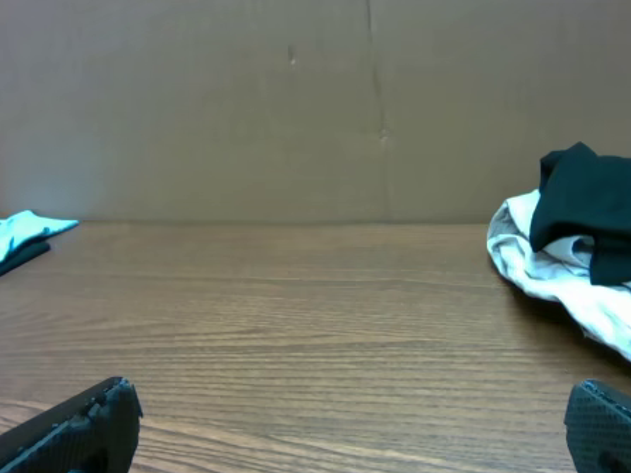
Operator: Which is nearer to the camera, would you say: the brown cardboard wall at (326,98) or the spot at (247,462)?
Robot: The spot at (247,462), by the look of it.
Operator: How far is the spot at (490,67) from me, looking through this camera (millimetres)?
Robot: It's about 505 mm away.
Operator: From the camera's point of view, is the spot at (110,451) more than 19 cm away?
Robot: no
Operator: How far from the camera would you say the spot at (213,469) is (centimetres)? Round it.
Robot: Roughly 31 cm from the viewpoint.
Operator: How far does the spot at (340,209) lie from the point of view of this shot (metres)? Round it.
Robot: 0.66 m or so.
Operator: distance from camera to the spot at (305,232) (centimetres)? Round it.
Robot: I'd say 66 cm.
